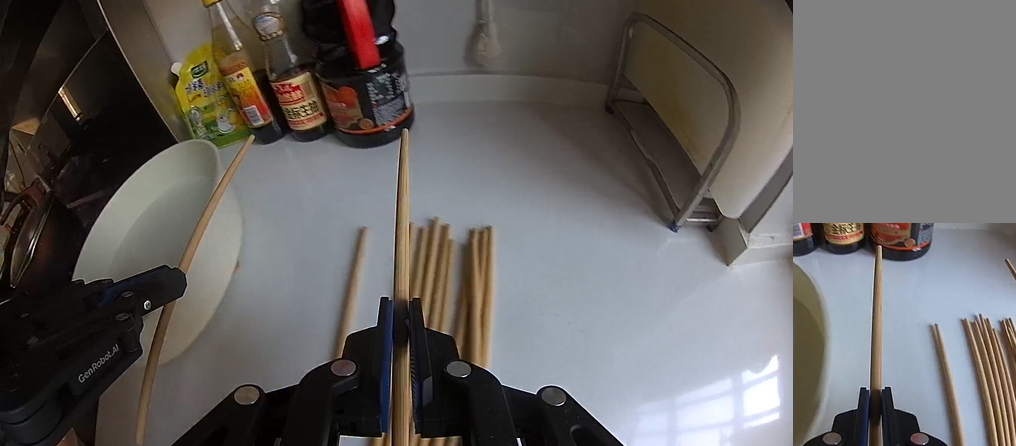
How far is the tabletop seen at (913, 280) away from the spot at (953, 380)?
=> 15 centimeters
How far away does the spot at (953, 392) sit from the point where this was shot?
=> 24 centimeters
Checking: how far is the spot at (989, 285) from the spot at (863, 431)?
=> 31 centimeters
Depth to the tabletop seen at (913, 280), please.
=> 32 centimeters
Which would the camera see as farther away: the spot at (953, 380) or the spot at (863, 431)?
=> The spot at (953, 380)
Where along the depth axis is the spot at (892, 251), counting from the camera?
=> 32 centimeters
Kindly provide the distance between the spot at (892, 251) and the spot at (870, 305).
=> 9 centimeters
Length of the straight line joining the spot at (874, 227) and the spot at (953, 392)?
=> 24 centimeters
